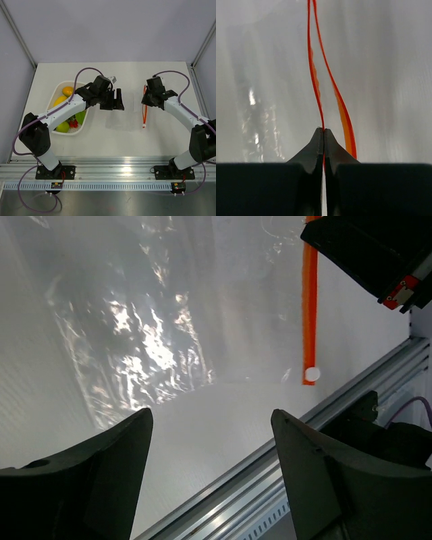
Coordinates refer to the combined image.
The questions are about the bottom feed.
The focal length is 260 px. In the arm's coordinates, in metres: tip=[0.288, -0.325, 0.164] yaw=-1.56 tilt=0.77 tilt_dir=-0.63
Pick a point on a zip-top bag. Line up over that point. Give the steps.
Zip-top bag: at (148, 331)
Spot straight below the gripper: (141, 364)
Gap right in the picture ~ 0.009 m
Gap up in the picture ~ 0.034 m
Picture right, in the arm's axes = (cos(yaw), sin(yaw)) = (cos(-1.56), sin(-1.56)) = (0.011, -1.000)
Picture up, in the arm's axes = (-sin(yaw), cos(yaw)) = (1.000, 0.011)
Move = gap right * picture right + gap up * picture up = 0.009 * (0.011, -1.000) + 0.034 * (1.000, 0.011) = (0.034, -0.009) m
Target = tip + move = (0.288, -0.325) + (0.034, -0.009) = (0.322, -0.334) m
Length of the move = sqrt(0.034**2 + (-0.009)**2) = 0.035 m
Lined up before moving (within 0.02 m)? 0.035 >= 0.02, so no
